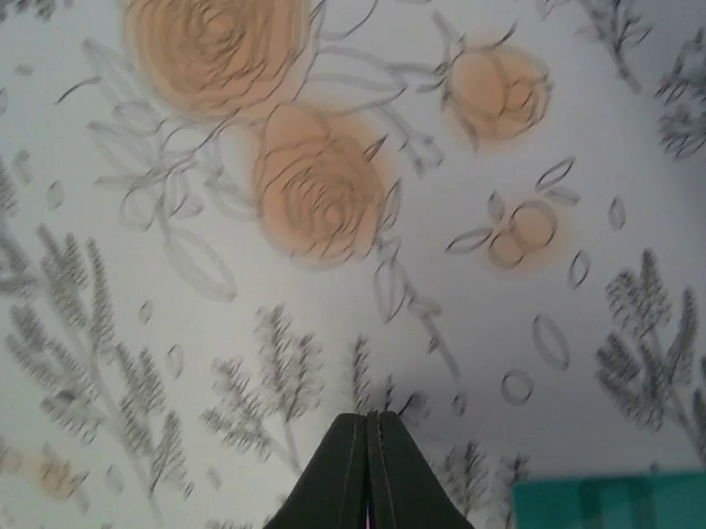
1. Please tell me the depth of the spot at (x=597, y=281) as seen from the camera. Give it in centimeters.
8.8
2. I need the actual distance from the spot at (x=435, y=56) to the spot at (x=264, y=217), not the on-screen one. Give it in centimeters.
4.6
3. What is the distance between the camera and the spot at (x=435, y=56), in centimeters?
8.9
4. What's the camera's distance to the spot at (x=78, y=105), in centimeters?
10.6
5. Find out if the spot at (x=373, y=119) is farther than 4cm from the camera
Yes
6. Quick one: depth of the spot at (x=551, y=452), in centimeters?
9.4
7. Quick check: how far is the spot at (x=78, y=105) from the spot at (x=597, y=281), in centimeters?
11.5
